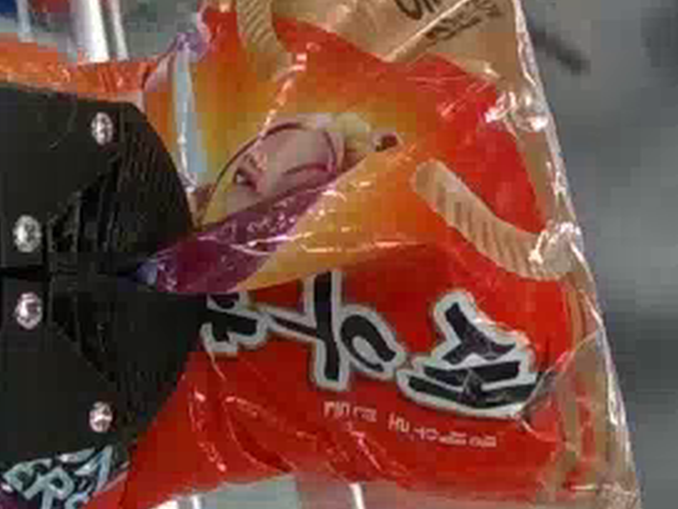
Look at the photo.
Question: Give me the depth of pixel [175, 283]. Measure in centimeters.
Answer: 16.8 cm

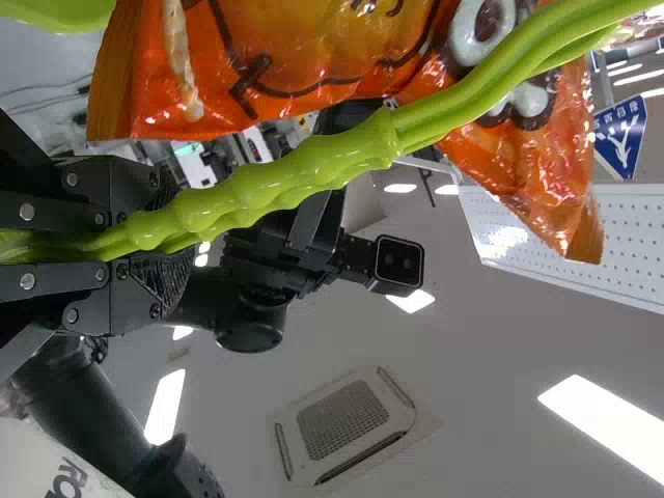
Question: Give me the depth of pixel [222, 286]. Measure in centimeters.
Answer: 41.1 cm

